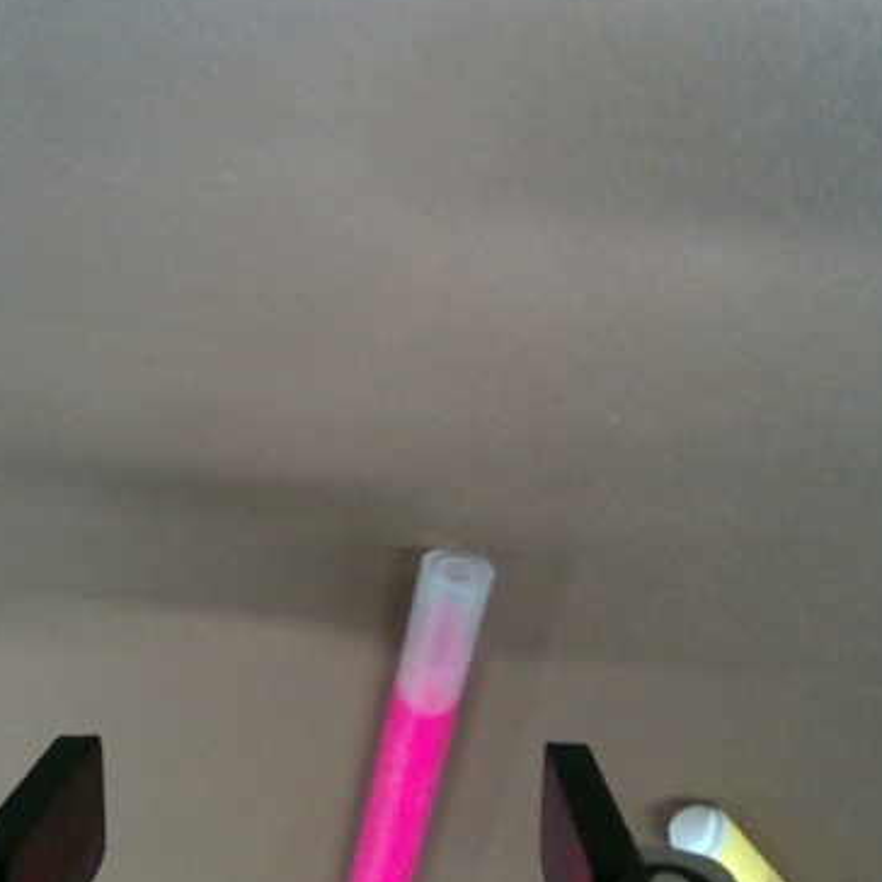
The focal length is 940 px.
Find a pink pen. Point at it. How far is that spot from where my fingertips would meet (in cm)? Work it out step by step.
Where the fingertips would meet: at (321, 813), depth ≈ 16.4 cm
Pink pen: at (408, 800), depth ≈ 22.6 cm
Forward = object depth - fingertip depth = 22.6 - 16.4 = 6.2 cm
Right of the fingertips ≈ 1.7 cm
Down from the fingertips ≈ 2.0 cm
Total distance = sqrt(forward^2 + right^2 + down^2) = sqrt(6.2^2 + 1.7^2 + 2.0^2) = 6.7 cm
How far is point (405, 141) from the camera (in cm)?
16.8
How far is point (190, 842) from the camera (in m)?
0.251
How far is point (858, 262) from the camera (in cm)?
16.9
